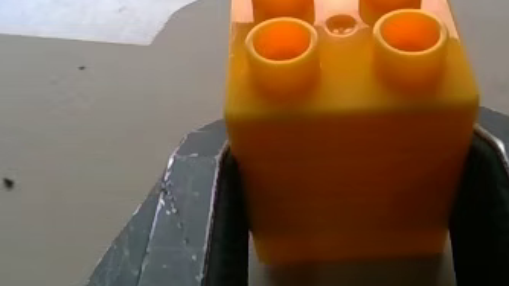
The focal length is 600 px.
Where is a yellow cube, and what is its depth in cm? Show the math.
Pixel: (348, 117)
Edge pixels: (226, 111), (477, 94)
Apparent size = √((477 − 226)² + (111 − 94)²) = 252 px
Actual size ≈ 3.1 cm
Distance = focal length × actual size / apparent size = 600 × 3.1 / 252 = 7.4 cm
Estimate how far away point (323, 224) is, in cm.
9.3
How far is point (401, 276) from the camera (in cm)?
9.5
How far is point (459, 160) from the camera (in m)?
0.08
